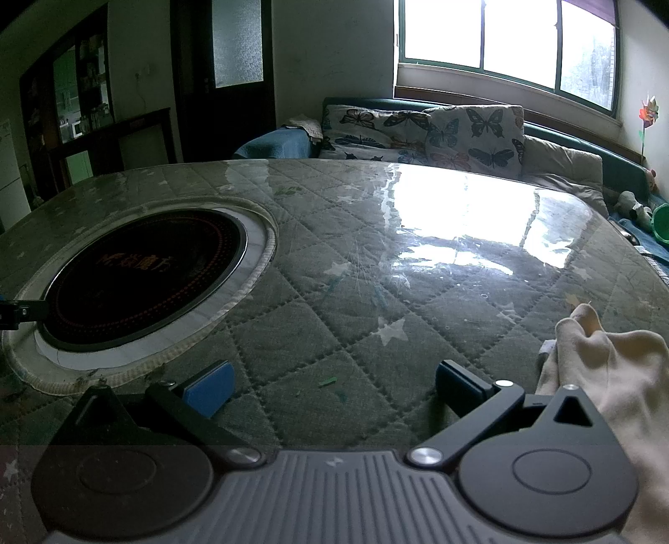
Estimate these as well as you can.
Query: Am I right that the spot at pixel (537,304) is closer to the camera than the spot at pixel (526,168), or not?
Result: Yes.
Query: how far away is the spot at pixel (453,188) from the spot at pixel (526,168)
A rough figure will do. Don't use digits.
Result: One hundred forty-three centimetres.
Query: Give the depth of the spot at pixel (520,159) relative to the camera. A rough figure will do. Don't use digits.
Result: One hundred thirty-six centimetres.
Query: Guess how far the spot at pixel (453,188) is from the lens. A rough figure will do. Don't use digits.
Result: Thirty-eight centimetres.
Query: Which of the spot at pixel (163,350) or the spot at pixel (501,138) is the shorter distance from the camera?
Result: The spot at pixel (163,350).
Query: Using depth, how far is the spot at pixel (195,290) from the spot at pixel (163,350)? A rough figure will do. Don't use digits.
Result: Six centimetres.
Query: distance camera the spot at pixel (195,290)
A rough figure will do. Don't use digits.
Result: Twenty-two centimetres.
